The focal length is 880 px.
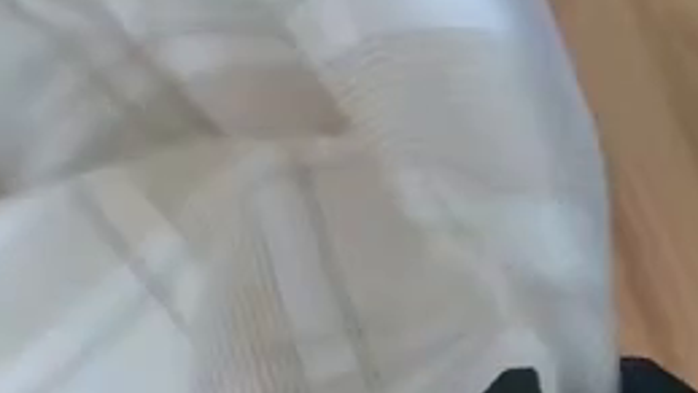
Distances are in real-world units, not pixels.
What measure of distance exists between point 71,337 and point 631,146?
0.501 feet

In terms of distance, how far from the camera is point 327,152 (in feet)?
0.714

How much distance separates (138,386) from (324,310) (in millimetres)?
53

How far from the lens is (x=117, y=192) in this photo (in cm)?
23.5

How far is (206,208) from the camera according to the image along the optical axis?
0.753ft

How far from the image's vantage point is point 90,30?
23.3 cm

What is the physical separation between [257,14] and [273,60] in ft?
0.036

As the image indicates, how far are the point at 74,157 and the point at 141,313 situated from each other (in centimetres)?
4.4

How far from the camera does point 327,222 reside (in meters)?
0.215

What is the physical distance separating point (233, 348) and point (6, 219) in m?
0.066

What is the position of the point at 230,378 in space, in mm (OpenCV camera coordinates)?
(-29, 46, 223)

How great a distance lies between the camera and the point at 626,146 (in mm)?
226

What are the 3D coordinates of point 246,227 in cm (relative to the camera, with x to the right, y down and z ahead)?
(-2.4, 0.8, 22.4)

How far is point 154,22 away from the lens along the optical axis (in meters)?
0.227

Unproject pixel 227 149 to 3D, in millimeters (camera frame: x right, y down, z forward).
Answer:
(-29, -12, 230)

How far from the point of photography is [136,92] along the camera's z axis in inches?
9.18

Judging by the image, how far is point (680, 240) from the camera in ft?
0.725

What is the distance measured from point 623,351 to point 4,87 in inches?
6.82
